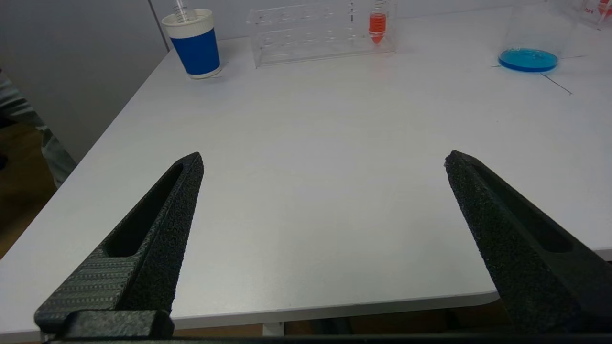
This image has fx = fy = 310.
How do point 106,53 and point 121,238 compare, which is closer to the camera?
Point 121,238

Which is closest to the camera between point 501,66 and point 313,157?
Point 313,157

distance from camera to point 34,281?
251 mm

Which is the more distant of point 394,106 and point 79,147?
Point 79,147

How far does point 106,53 sit from point 394,106?
710 mm

Give the 3D distance separating point 79,147 and point 313,157.
949 mm

